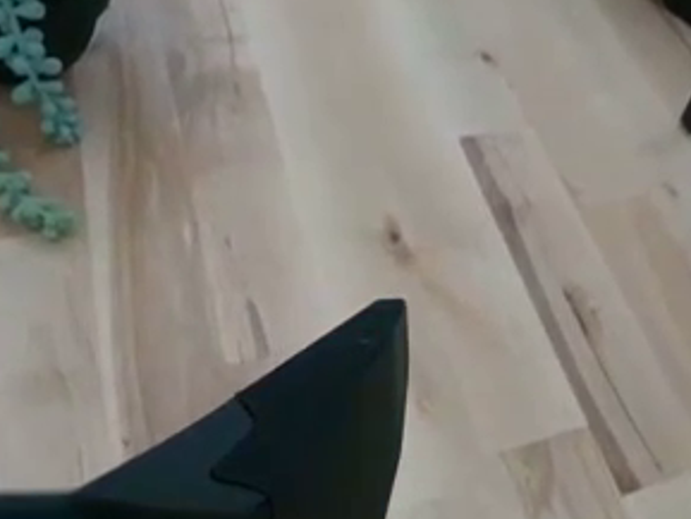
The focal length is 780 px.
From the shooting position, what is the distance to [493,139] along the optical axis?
40.2cm

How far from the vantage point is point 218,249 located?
0.36 m

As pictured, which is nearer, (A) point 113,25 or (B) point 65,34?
(B) point 65,34

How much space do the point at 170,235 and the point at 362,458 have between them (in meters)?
0.29

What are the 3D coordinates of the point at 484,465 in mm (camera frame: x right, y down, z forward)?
(55, 80, 303)

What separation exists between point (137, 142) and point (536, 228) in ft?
0.64

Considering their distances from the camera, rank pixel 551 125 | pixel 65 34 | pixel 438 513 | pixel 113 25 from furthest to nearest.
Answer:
pixel 113 25 > pixel 551 125 > pixel 65 34 > pixel 438 513

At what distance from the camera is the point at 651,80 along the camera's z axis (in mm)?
436

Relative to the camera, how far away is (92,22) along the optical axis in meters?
0.39

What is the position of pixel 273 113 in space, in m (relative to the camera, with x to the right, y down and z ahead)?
(-0.035, -0.074, 0.406)

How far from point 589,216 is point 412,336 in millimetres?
114

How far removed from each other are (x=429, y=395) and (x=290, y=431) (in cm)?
25.5

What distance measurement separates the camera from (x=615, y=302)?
346 millimetres

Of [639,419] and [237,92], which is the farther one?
[237,92]

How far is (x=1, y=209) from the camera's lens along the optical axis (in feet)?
1.20

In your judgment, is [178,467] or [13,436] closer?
[178,467]

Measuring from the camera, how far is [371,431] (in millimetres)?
86

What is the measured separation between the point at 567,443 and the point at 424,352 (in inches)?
2.75

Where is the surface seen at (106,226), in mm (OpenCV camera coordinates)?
(-100, -15, 362)

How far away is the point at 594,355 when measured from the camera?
1.085ft

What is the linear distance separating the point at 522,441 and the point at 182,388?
13.4 cm

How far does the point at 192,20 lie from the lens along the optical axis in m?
0.44

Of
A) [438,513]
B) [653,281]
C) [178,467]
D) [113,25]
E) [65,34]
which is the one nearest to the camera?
[178,467]
